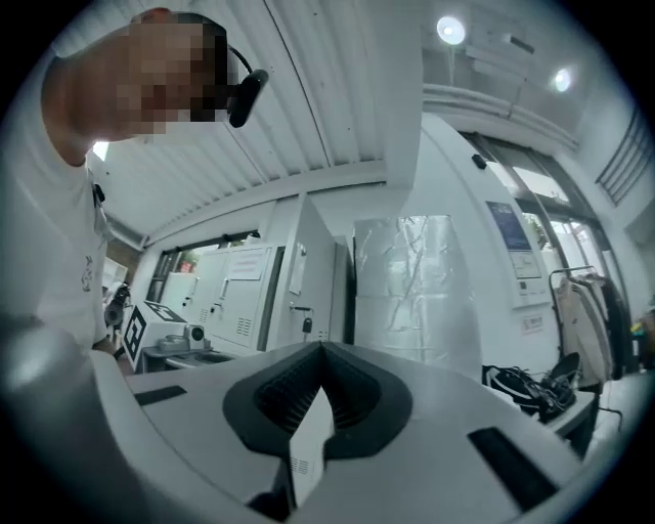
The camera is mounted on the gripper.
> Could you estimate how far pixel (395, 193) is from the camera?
About 1.15 m
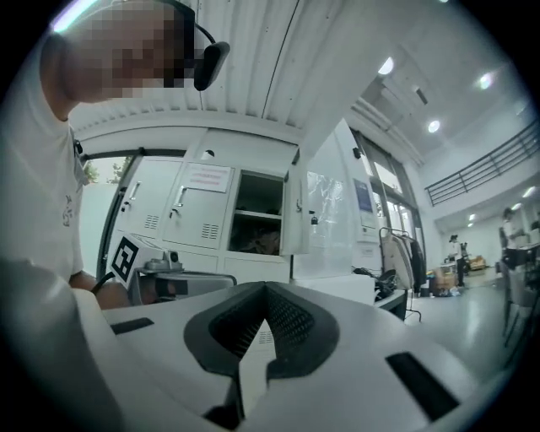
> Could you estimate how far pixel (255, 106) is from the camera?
About 1.15 m
